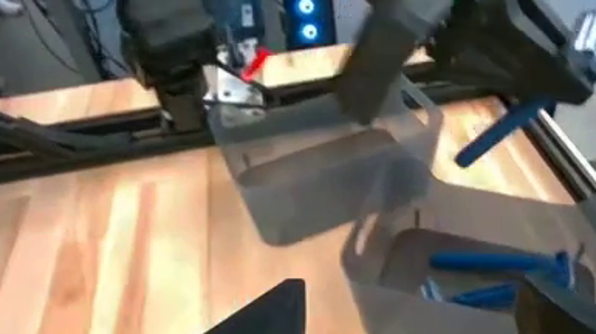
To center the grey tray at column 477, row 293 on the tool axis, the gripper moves 7.5 cm right and 14.7 cm down.
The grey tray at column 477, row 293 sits 31.7 cm from the gripper's fingertips.
